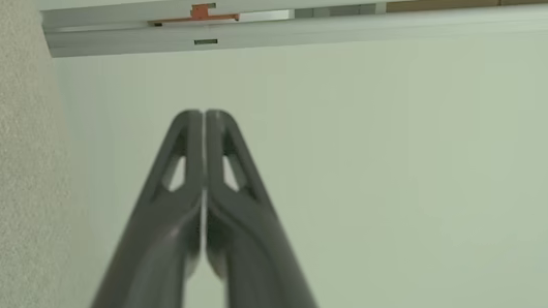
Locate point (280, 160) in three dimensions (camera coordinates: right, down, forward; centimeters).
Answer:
(1.1, 0.9, 90.0)

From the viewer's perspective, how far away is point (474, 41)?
0.804 metres

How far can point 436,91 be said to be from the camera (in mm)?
851

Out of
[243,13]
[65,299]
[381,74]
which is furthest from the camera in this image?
[381,74]

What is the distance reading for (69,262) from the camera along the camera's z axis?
44.6 centimetres

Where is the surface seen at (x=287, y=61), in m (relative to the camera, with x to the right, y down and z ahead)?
(0.022, -0.144, 0.780)

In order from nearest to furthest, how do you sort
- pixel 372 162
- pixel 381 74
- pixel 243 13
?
pixel 243 13 < pixel 381 74 < pixel 372 162

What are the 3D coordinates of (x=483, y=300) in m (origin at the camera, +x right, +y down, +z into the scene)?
(0.436, 0.304, 1.184)

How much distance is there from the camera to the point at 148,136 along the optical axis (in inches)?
32.79

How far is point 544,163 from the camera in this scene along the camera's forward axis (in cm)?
96.6

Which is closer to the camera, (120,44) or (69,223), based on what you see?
(69,223)

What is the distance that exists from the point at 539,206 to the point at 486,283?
0.218 metres

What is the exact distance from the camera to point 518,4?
0.779m

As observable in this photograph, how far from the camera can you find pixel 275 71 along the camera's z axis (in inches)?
31.03

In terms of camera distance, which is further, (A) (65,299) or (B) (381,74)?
(B) (381,74)

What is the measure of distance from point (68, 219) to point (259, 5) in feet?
1.394

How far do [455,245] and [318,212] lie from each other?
0.287 m

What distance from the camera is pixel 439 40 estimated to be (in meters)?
0.796

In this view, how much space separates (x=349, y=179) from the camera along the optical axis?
3.096 ft

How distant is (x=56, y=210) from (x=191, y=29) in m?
0.401

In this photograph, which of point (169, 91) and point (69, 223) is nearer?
point (69, 223)

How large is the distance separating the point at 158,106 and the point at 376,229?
490 mm

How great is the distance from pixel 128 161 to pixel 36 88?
0.490 m
